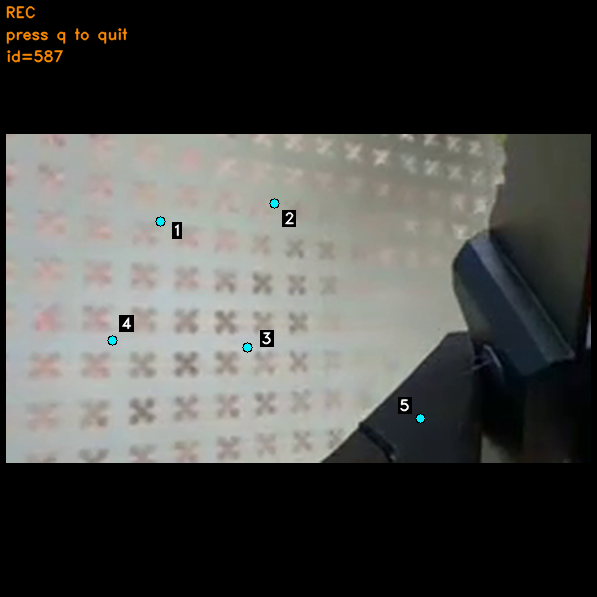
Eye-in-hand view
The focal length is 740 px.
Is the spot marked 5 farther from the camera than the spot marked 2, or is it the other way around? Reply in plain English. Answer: The spot marked 2, I'd say.
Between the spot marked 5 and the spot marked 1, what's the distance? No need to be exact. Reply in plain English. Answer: Approximately 14 centimetres.
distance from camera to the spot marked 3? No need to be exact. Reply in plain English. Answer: It's about 22 centimetres away.
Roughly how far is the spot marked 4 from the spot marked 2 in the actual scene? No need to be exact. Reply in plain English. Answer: Just about 6 centimetres.
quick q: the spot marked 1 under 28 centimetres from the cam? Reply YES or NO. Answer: YES
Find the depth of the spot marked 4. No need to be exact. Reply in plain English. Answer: Approximately 20 centimetres.
